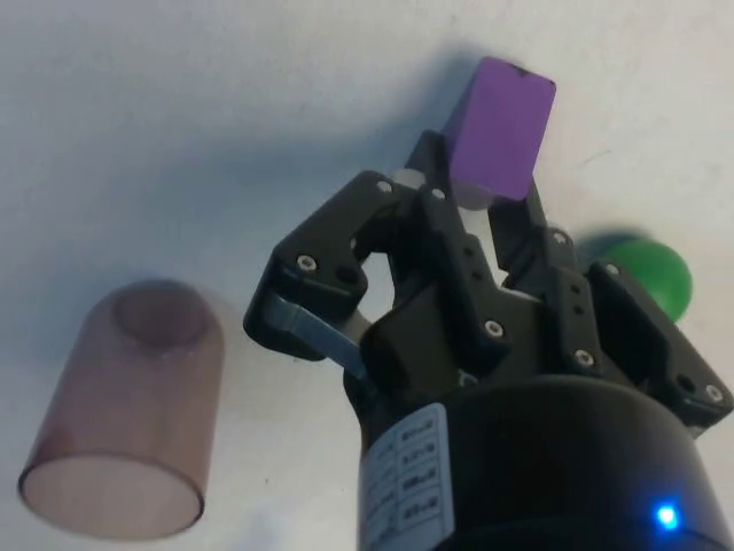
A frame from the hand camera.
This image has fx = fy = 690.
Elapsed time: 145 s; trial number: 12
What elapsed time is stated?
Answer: The stated elapsed time is 145 s.
Looking from the camera, how much further away is the surface at (4, 187) than the surface at (356, 22)? A rough figure will do.
Answer: 45 mm
In terms of distance from the camera, does the block at (500, 134) exceed the surface at (140, 193)? Write 1 for yes and 0 for no.
Answer: 0
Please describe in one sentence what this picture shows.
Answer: A black robotic gripper is positioned over a white surface with a purple block at its fingertips, a translucent brownish cup to the left and a rounded green object to the right.
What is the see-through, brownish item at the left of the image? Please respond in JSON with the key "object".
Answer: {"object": "cup"}
Tell me the distance from the viewpoint to the surface at (247, 412). A rough figure will do.
Answer: 393 mm
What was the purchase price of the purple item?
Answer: The photo cannot show its price.
The surface at (107, 204) is how far from the camera? A rough figure will do.
Answer: 290 mm
